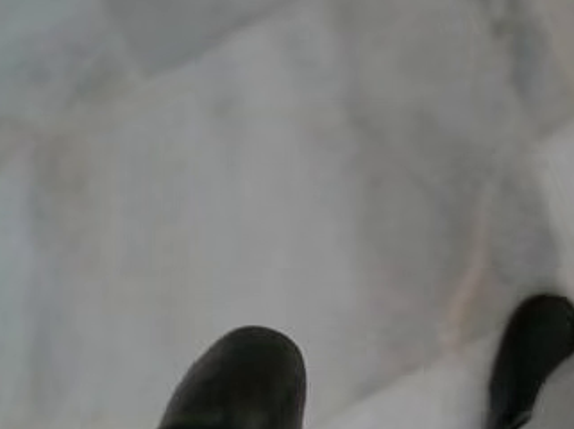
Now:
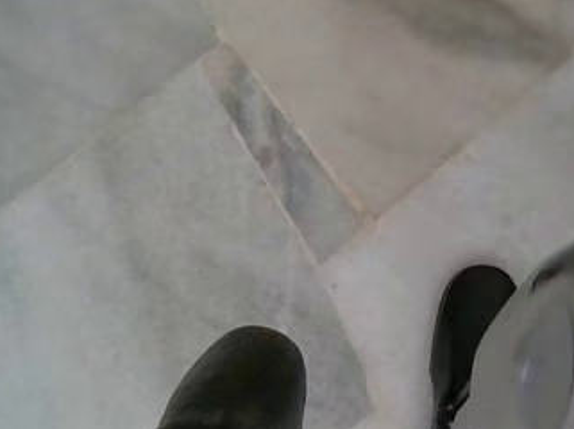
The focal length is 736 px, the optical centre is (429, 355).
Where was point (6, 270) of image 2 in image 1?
[226, 100]
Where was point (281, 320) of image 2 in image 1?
[487, 192]
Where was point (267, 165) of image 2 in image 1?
[499, 37]
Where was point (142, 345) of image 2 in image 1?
[346, 195]
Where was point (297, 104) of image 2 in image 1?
out of view
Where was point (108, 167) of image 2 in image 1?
[343, 13]
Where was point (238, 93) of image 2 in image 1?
out of view
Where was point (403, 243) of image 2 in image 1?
out of view
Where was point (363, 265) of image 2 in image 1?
out of view
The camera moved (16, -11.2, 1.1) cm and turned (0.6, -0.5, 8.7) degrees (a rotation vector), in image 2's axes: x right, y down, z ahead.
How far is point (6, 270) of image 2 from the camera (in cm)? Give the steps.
In image 1: (226, 100)
Lens distortion: small
With the camera's turn undone = (226, 100) rotated by (-0.6, 0.5, -8.7) degrees = (198, 142)
Parallax in x = 198 − 6 = 192 px
Pixels from centre = 198 − 429 = -231 px
Depth = (focal length × move right − pixels from centre × move ahead) ÷ parallax = (736 × 16 − (-231) × 1.1) ÷ 192 = (11776 − (-254.1)) ÷ 192 = 12030.1 ÷ 192 = 62.7 cm
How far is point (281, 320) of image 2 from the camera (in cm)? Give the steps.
In image 1: (487, 192)
Lens distortion: small
With the camera's turn undone = (487, 192) rotated by (-0.6, 0.5, -8.7) degrees = (469, 193)
Parallax in x = 469 − 281 = 188 px
Pixels from centre = 469 − 429 = 40 px
Depth = (focal length × move right − pixels from centre × move ahead) ÷ parallax = (736 × 16 − 40 × 1.1) ÷ 188 = (11776 − 44) ÷ 188 = 11732 ÷ 188 = 62.4 cm
